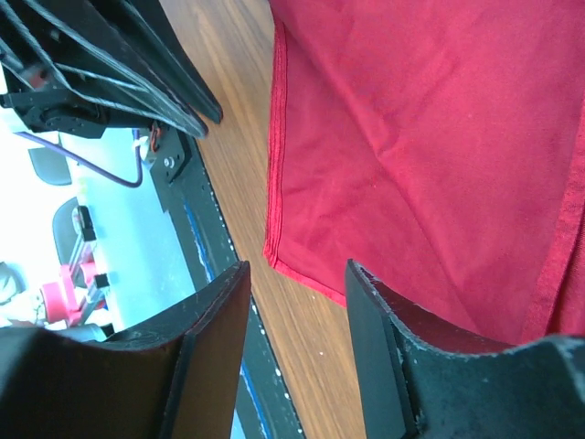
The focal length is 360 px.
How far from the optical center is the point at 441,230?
0.205 m

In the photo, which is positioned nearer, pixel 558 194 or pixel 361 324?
pixel 361 324

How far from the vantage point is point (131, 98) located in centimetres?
20.2

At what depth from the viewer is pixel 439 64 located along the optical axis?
191 mm

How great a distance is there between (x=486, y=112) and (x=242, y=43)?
0.740 ft

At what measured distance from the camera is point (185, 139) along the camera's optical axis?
1.358 ft

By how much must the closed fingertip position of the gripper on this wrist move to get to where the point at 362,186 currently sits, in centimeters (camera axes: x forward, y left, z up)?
(9.2, -4.3, 4.4)

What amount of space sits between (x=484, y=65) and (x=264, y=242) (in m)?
0.223

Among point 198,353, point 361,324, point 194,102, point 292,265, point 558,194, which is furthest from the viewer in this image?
point 292,265

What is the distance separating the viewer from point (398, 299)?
100mm

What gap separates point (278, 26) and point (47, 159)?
4.790 ft

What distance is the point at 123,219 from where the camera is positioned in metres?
0.629

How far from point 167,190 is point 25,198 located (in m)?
1.886

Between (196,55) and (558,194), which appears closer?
(558,194)

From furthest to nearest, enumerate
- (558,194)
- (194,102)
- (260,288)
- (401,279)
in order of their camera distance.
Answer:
(260,288) > (401,279) > (194,102) > (558,194)

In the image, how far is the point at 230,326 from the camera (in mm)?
108

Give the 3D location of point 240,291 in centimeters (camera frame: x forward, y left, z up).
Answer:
(12.5, 2.0, -2.3)

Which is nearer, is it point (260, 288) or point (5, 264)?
point (260, 288)

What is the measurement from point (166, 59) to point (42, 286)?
100.6cm

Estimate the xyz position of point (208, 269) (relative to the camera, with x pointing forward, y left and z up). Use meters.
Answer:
(0.419, 0.106, -0.051)

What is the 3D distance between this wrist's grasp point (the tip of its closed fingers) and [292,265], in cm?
15.7

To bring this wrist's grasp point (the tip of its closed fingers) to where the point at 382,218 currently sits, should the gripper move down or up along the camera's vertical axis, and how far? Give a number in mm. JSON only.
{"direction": "up", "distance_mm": 22}

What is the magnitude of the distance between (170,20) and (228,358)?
0.426 metres

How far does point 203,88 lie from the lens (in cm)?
19.1

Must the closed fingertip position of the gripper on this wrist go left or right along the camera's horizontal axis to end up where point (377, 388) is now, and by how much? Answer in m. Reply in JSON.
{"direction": "right", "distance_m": 0.021}

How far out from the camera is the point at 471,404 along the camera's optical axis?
0.156 ft

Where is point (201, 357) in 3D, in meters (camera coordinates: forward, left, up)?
(0.077, 0.021, -0.028)
